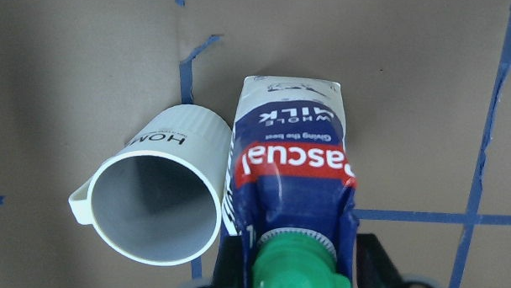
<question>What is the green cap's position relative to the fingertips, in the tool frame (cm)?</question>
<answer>left: 0.2 cm, down: 0.2 cm, back: 1.8 cm</answer>
